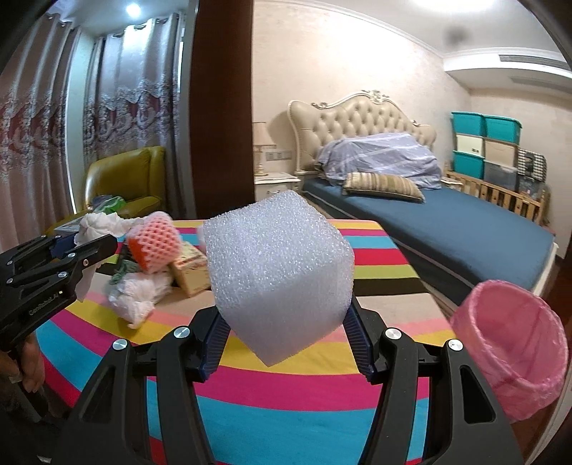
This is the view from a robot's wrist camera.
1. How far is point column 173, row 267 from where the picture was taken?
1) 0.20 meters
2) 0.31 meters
2) 0.31 meters
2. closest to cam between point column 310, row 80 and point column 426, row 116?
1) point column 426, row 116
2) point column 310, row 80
2) point column 310, row 80
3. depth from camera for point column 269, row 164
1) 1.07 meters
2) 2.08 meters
2) 2.08 meters
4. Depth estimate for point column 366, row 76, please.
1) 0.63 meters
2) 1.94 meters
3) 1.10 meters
2) 1.94 meters
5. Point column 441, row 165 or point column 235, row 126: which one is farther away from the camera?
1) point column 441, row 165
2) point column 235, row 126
1) point column 441, row 165
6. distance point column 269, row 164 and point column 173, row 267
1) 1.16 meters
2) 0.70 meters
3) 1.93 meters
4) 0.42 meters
3) 1.93 meters
